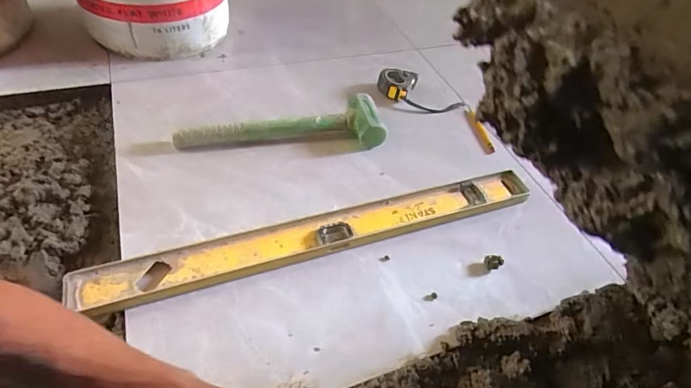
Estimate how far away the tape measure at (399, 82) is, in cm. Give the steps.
Edge pixels: (376, 83), (417, 83)
Actual span ≈ 7.4 cm
Span in pixels = 417 - 376 = 41 px
Focal length ≈ 420 px
Distance from the camera = focal length × actual span / span in pixels = 420 × 7.4 / 41 = 75.8 cm
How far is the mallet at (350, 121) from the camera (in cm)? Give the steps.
Edge pixels: (171, 134), (387, 133)
Actual span ≈ 33.8 cm
Span in pixels = √((387 - 171)² + (134 - 133)²) = 216 px
Distance from the camera = focal length × actual span / span in pixels = 420 × 33.8 / 216 = 65.7 cm
